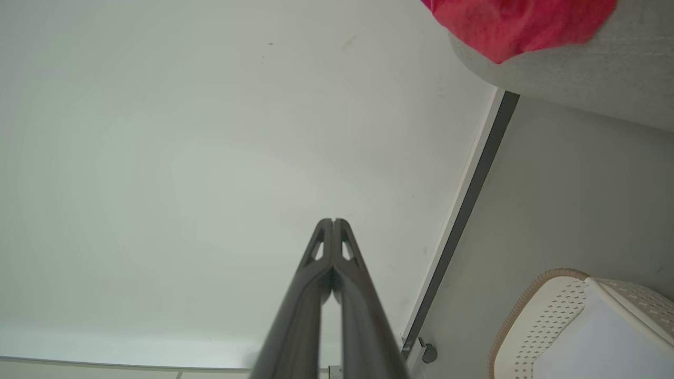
Prompt: What is the direct line distance between the spot at pixel [357, 47] and the spot at pixel [145, 182], in cm? Number only.
Response: 61.2

Prompt: How far does the camera sit from the spot at pixel [357, 47], in cm? Number only.
Response: 53.4

Prompt: From the camera, how far is the spot at pixel [145, 182], in cm? Number only.
Response: 65.5

Prompt: Which one is less deep in the scene, the spot at pixel [107, 327] or the spot at pixel [237, 50]?
Response: spot at pixel [237, 50]

